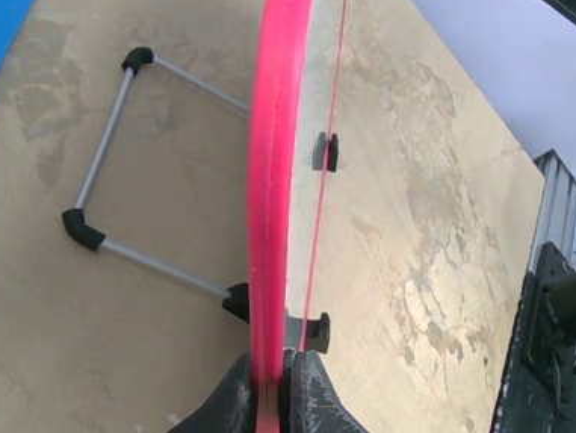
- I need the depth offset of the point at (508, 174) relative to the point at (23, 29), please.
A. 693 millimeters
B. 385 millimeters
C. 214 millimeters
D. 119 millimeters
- B
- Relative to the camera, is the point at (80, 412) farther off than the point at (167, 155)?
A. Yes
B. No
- B
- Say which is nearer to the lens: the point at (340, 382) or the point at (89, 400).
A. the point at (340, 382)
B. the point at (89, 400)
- B
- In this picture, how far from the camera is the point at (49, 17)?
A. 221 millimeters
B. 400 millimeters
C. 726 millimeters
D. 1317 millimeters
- B
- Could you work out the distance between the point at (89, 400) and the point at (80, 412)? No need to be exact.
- 7 millimeters
